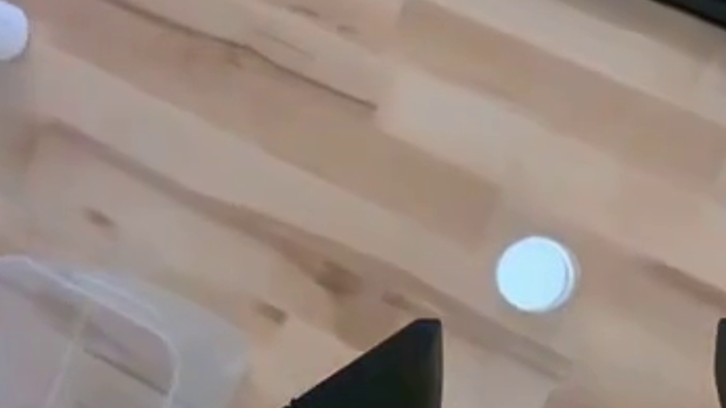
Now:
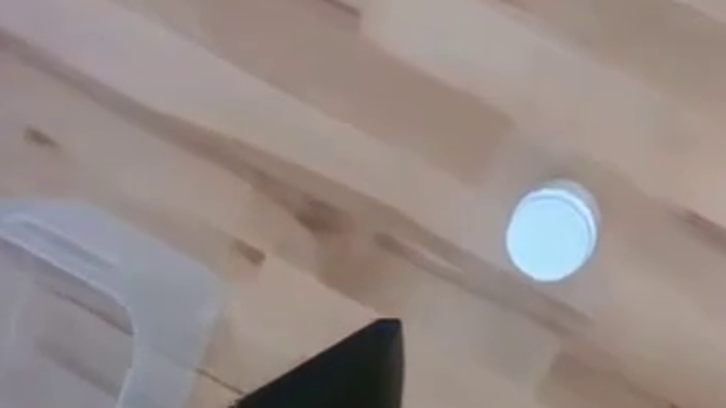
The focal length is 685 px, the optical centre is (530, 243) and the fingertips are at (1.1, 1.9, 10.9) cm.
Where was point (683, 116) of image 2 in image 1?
[648, 182]
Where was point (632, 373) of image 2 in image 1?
out of view
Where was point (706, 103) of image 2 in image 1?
[666, 171]
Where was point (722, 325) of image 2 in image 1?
[694, 363]
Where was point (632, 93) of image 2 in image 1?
[604, 164]
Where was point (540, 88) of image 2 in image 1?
[526, 163]
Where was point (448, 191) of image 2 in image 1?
[448, 252]
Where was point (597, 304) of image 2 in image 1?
[579, 349]
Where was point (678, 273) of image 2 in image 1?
[651, 317]
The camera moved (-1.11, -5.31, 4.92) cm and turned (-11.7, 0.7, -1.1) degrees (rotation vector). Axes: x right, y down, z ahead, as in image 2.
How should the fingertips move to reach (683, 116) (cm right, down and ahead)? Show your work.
Same point in image 1: (648, 182)
Lens distortion: small
Without the rotation = (648, 182) rotated by (11.7, -0.7, 1.1) degrees = (646, 39)
Shift in y = 39 - 116 = -77 px
Pixels from centre = 39 - 243 = -204 px
Depth = (focal length · move down - pixels from centre · move ahead) / shift = (685 · (-5.31) - (-204) · 4.92) / (-77) = (-3637.35 - (-1003.68)) / (-77) = -2633.67 / (-77) = 34.2 cm
Right of the camera = (x - centre x) · depth / focal length = (683 - 530) · 34.2 / 685 = 7.6 cm
Down from the camera = (y - centre y) · depth / focal length = (116 - 243) · 34.2 / 685 = -6.3 cm
From the fingertips = (right, down, depth) - fingertips = (7.6, -6.3, 34.2) - (1.1, 1.9, 10.9) = (6.5, -8.2, 23.3) cm
Between the fingers? no
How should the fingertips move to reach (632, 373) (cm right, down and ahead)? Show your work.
Same point in image 1: out of view, so can't triangulate
Depth by eye ≈ 36.8 cm
Right of the camera = (x - centre x) · depth / focal length = (632 - 530) · 36.8 / 685 = 5.5 cm
Down from the camera = (y - centre y) · depth / focal length = (373 - 243) · 36.8 / 685 = 7.0 cm
From the fingertips = (right, down, depth) - fingertips = (5.5, 7.0, 36.8) - (1.1, 1.9, 10.9) = (4.4, 5.1, 25.9) cm
Between the fingers? no
